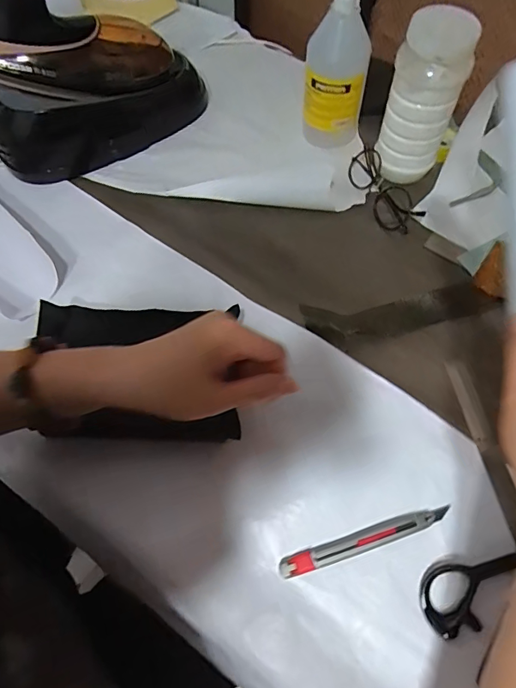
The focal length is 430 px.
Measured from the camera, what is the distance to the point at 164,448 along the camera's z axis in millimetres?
419

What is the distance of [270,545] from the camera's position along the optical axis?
37.8cm

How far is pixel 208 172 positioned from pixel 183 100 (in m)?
0.114

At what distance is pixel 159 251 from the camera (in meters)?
0.537

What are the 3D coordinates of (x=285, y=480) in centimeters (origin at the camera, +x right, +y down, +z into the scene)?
(2.6, 12.6, 40.1)

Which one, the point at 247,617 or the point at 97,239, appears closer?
the point at 247,617

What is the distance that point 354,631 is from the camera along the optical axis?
0.349 m

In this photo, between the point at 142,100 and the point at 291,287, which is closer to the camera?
the point at 291,287

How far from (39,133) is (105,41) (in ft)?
0.496

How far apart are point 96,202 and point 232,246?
0.656 feet

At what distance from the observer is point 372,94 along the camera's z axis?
687 millimetres

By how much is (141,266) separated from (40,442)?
0.752 ft

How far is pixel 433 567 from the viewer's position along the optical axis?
0.366 m

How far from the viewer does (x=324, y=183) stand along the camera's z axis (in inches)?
21.73

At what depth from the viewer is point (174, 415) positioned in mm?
305

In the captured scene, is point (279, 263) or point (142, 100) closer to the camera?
point (279, 263)

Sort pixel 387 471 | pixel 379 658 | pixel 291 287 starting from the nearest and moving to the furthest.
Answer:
pixel 379 658
pixel 387 471
pixel 291 287

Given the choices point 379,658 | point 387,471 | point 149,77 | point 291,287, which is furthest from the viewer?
point 149,77

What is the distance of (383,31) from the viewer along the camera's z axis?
0.656 m

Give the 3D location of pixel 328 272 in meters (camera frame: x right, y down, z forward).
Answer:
(0.086, -0.089, 0.533)

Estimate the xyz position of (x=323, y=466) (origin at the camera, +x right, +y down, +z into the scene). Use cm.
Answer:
(6.2, 11.6, 40.8)

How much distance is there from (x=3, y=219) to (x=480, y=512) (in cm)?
60.9

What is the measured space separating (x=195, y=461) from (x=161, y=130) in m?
0.475
